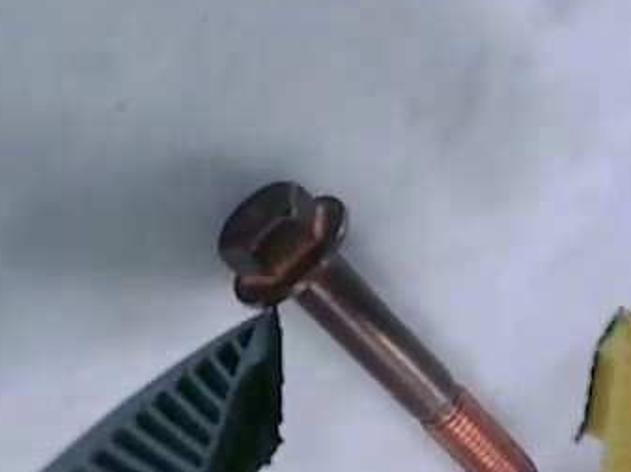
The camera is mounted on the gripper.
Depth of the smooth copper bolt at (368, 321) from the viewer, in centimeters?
14.0 cm
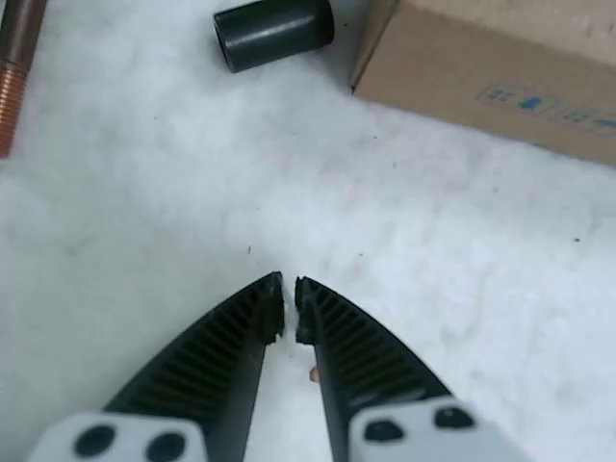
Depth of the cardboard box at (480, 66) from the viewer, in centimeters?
12.3 cm
